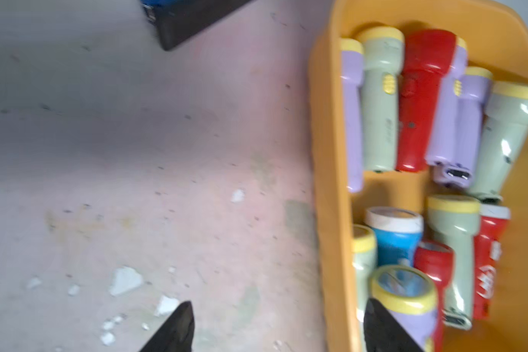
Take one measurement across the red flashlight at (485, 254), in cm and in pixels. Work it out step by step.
Actual span ≈ 11.7 cm
Opposite edges: (473, 317), (496, 205)
Span in the image = √((496 − 473)² + (317 − 205)²) = 114 px
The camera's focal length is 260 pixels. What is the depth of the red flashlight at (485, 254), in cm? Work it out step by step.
Distance = focal length × actual span / span in the image = 260 × 11.7 / 114 = 26.7 cm
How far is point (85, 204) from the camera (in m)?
0.18
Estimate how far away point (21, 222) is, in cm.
16.9
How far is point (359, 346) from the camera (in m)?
0.17
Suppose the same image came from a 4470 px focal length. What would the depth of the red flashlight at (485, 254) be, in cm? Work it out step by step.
Distance = focal length × actual span / span in the image = 4470 × 11.7 / 114 = 458.8 cm
